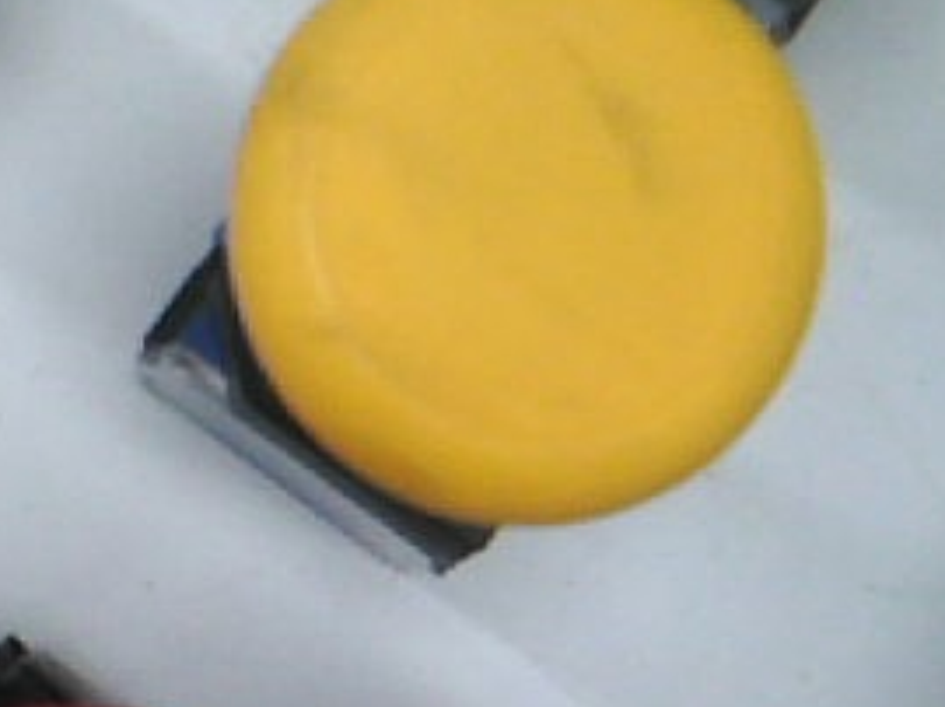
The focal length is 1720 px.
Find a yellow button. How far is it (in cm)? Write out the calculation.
Location: (526, 225)
Endpoints: (259, 355), (791, 89)
Span in the image = √((791 − 259)² + (355 − 89)²) = 595 px
Actual span ≈ 3.8 cm
Distance from the camera = focal length × actual span ÷ span in the image = 1720 × 3.8 ÷ 595 = 11.0 cm
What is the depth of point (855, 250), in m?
0.19
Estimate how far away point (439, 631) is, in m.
0.18
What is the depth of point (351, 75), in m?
0.11
